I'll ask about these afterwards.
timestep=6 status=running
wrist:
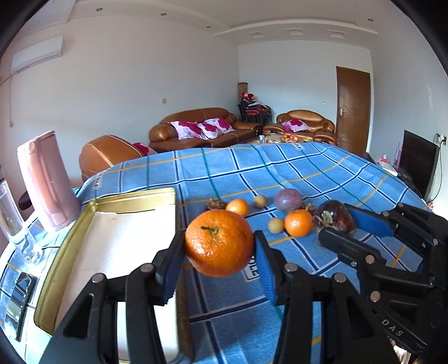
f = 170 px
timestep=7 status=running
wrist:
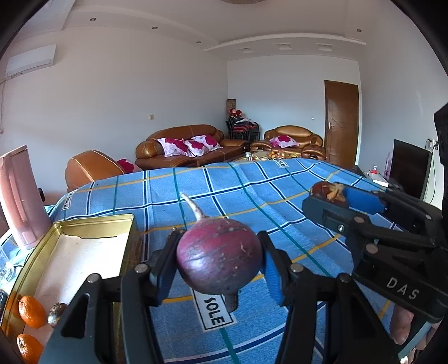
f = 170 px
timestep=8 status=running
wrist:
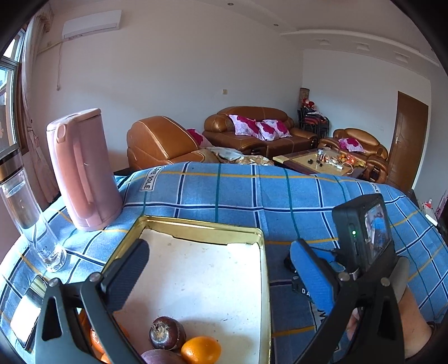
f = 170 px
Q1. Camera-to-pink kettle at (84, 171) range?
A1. 22.0 centimetres or so.

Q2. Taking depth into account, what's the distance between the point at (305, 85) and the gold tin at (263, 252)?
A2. About 476.3 centimetres, straight-line.

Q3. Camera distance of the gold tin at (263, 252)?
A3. Estimated at 20.4 centimetres.

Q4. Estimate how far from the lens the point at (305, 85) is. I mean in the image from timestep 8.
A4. Roughly 338.4 centimetres from the viewpoint.

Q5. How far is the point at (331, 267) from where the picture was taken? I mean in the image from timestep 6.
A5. Somewhere near 18.6 centimetres.

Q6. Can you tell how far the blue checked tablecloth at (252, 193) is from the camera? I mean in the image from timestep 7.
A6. Estimated at 40.3 centimetres.

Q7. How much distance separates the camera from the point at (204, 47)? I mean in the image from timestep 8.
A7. 194.2 centimetres.

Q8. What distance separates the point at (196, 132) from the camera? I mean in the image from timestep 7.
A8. 315.3 centimetres.

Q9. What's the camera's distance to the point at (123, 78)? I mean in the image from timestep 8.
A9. That's 159.3 centimetres.

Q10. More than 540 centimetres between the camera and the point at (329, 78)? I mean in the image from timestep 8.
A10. Nope.

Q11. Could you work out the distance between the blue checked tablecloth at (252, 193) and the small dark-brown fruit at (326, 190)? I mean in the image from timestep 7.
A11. It comes to 28.8 centimetres.

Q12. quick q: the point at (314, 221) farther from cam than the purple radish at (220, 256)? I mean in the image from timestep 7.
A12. Yep.

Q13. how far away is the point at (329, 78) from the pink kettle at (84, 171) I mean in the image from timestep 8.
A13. That's roughly 469.6 centimetres.

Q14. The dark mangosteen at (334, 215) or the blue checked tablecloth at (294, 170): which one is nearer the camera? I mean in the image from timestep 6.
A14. The dark mangosteen, I think.

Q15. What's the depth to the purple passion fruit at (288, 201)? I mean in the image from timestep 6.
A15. It's 27.9 centimetres away.

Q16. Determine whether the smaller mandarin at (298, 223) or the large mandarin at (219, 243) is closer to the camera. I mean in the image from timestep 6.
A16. The large mandarin is nearer the lens.

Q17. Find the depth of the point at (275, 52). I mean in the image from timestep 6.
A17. Somewhere near 306.2 centimetres.

